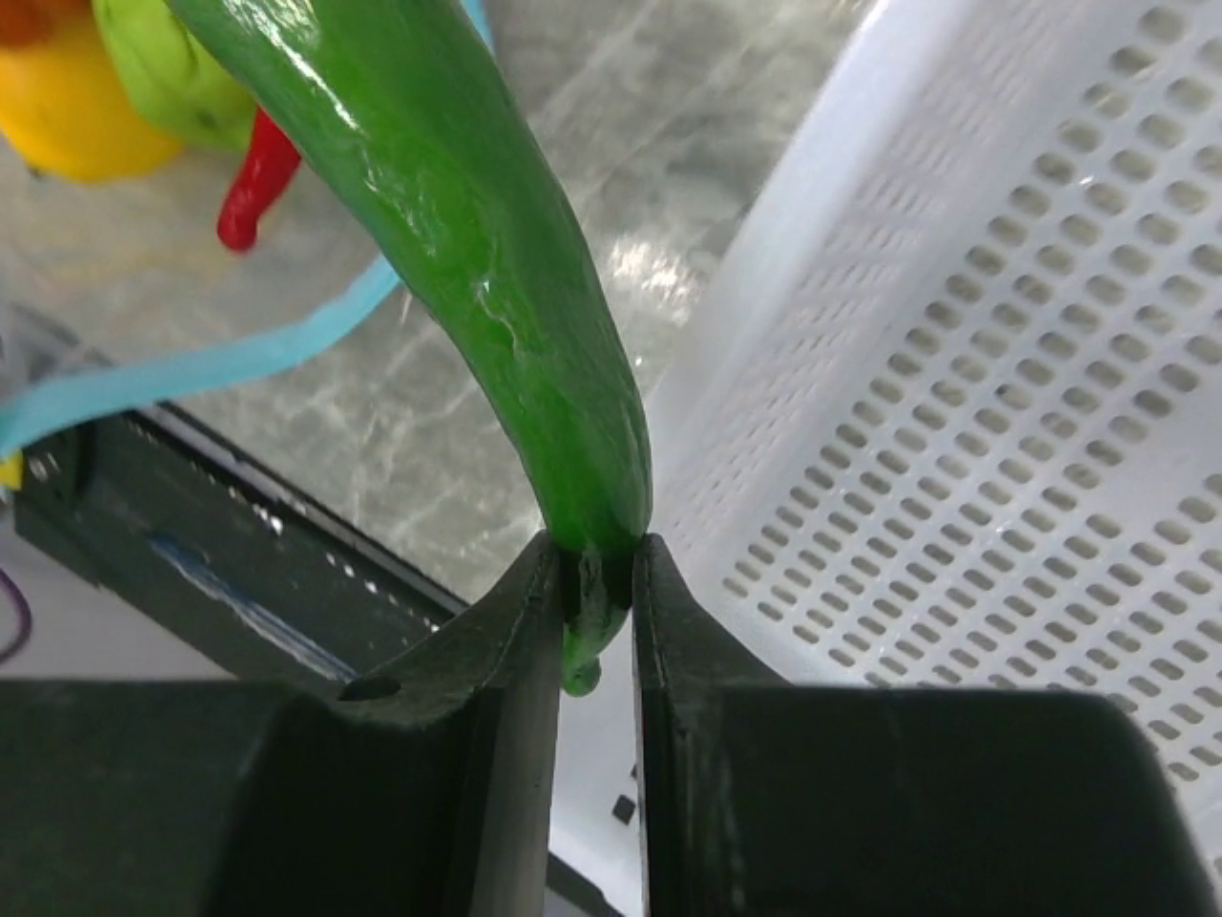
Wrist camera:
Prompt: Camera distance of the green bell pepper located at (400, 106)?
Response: Approximately 9.2 cm.

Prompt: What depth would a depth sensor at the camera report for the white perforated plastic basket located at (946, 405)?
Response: Approximately 23.6 cm.

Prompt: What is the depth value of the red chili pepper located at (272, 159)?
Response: Approximately 19.8 cm.

